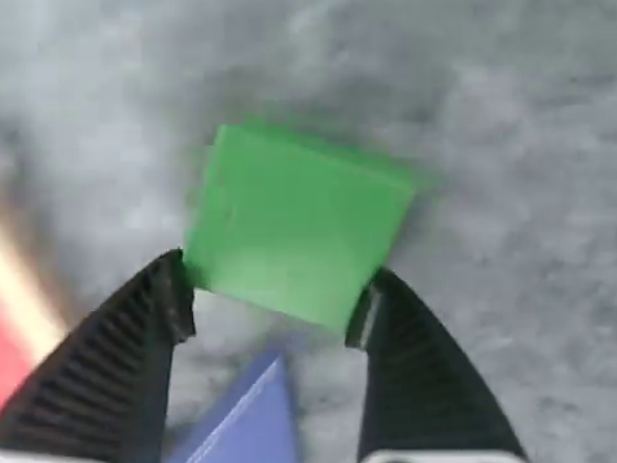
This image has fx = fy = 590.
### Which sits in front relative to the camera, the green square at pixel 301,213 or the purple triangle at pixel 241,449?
Closer: the green square

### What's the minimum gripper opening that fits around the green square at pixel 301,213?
About 3.6 cm.

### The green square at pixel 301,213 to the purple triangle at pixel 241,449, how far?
Roughly 6.4 cm.

